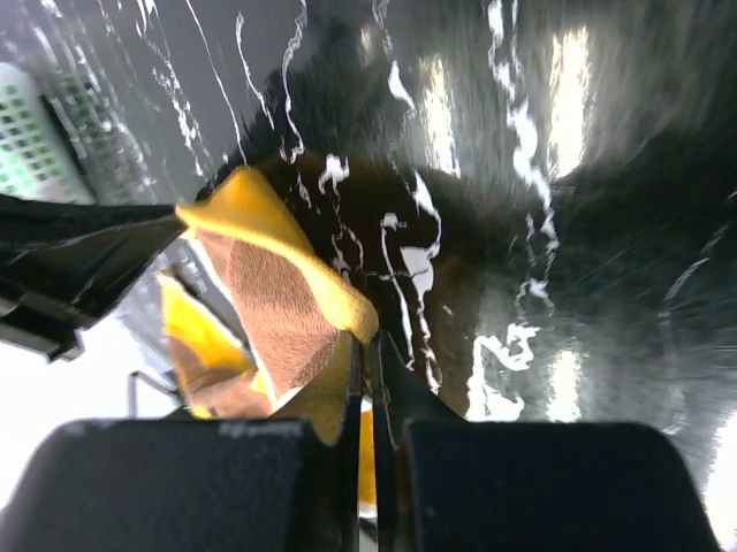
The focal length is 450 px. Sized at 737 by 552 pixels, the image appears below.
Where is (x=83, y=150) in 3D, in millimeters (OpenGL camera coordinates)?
(-259, 117, -399)

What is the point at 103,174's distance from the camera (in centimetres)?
39.3

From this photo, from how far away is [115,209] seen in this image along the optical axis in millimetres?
262

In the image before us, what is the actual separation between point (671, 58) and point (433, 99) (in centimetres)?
5.7

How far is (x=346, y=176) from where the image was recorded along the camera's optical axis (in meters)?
0.167

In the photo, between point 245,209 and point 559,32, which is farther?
point 245,209

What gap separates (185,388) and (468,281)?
0.342 meters

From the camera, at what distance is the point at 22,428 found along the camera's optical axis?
2.400ft

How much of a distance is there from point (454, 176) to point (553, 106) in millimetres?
36

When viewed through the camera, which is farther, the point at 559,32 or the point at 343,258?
the point at 343,258

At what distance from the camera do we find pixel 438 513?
1.19 inches

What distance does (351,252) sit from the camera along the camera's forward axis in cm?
18.8

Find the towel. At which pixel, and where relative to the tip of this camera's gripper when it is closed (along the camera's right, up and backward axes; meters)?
(278, 289), offset (-0.038, 0.016, -0.039)

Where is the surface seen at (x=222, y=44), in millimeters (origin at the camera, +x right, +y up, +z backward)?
(-60, 94, -178)

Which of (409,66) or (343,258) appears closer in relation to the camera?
(409,66)

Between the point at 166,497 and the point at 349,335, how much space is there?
0.106m

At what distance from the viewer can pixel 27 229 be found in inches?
8.81

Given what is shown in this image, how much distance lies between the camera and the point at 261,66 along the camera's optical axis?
168 millimetres
